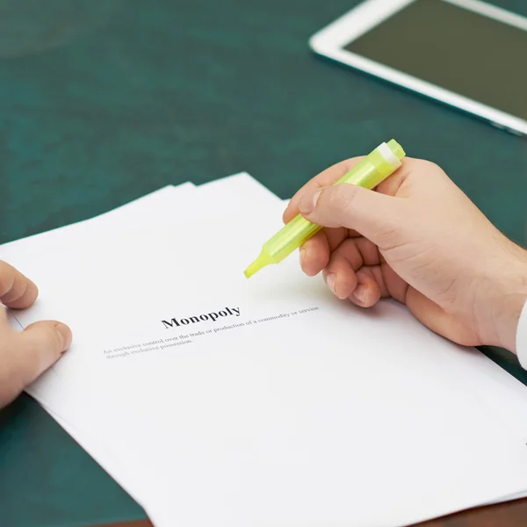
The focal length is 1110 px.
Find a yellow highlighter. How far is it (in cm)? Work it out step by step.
Position in the image: (307, 228)
Endpoints: (246, 274), (400, 146)
Span in pixels = sqrt((400 - 246)^2 + (274 - 146)^2) = 200 px
Physical span ≈ 11.3 cm
Distance = focal length * physical span / span in pixels = 1110 * 11.3 / 200 = 62.7 cm
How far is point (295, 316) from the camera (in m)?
0.622
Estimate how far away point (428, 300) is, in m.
0.626
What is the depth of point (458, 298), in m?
0.607
